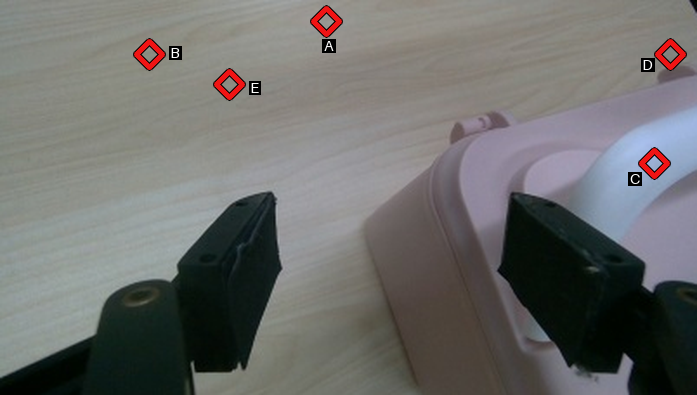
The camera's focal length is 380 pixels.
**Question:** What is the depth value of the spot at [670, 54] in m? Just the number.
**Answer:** 0.42

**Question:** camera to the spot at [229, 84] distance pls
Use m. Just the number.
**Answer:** 0.29

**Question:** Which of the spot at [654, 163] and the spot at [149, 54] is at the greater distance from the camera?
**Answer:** spot at [149, 54]

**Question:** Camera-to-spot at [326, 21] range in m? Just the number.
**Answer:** 0.32

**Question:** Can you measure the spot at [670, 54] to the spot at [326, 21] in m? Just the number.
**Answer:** 0.39

